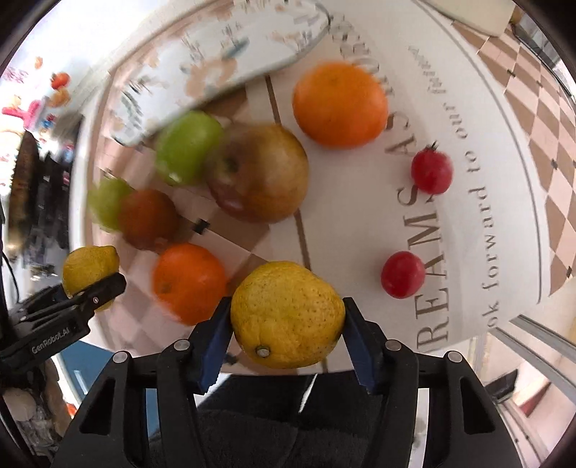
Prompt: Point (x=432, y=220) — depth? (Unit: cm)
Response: 13.2 centimeters, roughly.

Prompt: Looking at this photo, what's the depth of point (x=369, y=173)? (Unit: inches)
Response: Roughly 5.6 inches.

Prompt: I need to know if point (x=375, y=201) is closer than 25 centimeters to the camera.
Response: Yep

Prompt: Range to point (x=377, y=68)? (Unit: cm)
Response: Roughly 13.5 centimeters from the viewpoint.

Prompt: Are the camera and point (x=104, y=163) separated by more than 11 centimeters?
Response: Yep

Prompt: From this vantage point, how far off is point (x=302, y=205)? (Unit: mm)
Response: Around 156 millimeters.

